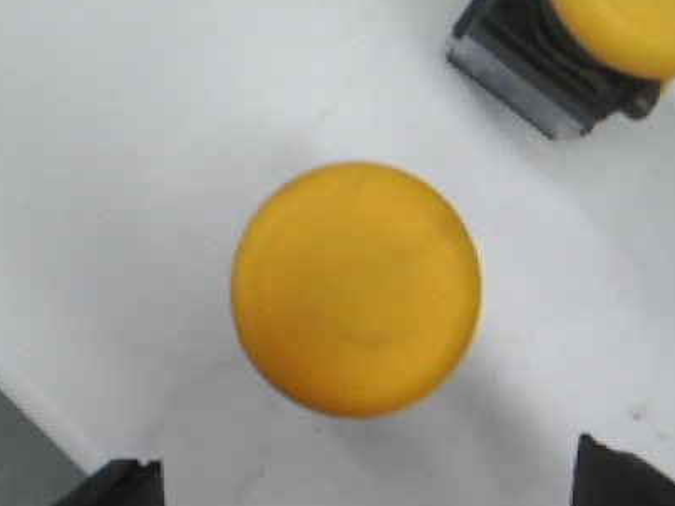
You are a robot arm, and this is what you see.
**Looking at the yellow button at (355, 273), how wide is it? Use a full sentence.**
The real width of the yellow button at (355, 273) is roughly 1.5 inches.

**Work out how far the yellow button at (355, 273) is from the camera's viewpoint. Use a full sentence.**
The distance from the camera to the yellow button at (355, 273) is 4.8 inches.

